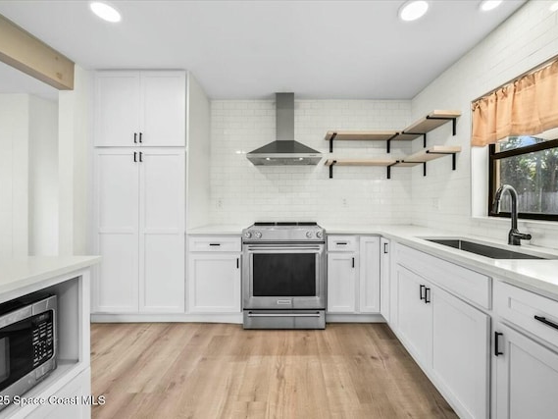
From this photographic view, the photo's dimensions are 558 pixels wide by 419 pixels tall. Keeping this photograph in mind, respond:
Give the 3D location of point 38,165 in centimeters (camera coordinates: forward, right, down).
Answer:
(382, -302, -56)

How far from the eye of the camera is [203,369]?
7.21ft

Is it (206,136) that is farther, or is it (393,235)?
(206,136)

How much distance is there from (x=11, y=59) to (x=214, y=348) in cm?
278

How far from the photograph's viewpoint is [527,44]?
1861mm

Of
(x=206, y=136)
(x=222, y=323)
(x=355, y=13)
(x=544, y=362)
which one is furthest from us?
(x=206, y=136)

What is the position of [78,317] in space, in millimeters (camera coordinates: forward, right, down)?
(1227, -812, 439)

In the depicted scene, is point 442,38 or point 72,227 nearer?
point 442,38

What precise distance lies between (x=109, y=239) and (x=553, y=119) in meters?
3.62

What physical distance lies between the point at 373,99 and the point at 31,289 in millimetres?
3685

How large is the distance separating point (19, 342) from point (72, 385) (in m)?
0.27

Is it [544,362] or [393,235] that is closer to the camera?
[544,362]

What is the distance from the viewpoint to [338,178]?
12.2ft

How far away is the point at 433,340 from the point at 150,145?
115 inches

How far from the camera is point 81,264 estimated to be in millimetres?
1180

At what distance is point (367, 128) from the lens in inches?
145

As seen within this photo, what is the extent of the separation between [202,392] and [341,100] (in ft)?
10.9

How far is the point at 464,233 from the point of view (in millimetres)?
2524

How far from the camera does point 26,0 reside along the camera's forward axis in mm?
2008

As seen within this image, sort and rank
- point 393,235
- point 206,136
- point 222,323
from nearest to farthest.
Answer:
point 393,235 → point 222,323 → point 206,136

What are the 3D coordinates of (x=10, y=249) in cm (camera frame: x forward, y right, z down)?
(366, -323, 48)

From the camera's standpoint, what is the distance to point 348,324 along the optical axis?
9.88 ft

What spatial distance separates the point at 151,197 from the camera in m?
3.00
